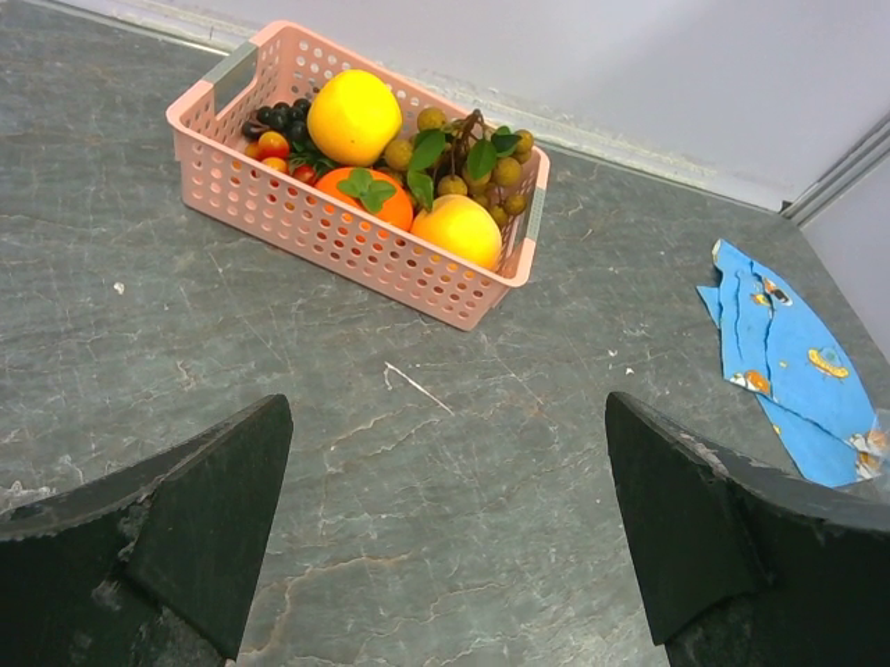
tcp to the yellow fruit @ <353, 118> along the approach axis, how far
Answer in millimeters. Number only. 353
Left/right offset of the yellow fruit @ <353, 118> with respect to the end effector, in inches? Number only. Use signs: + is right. -3.1
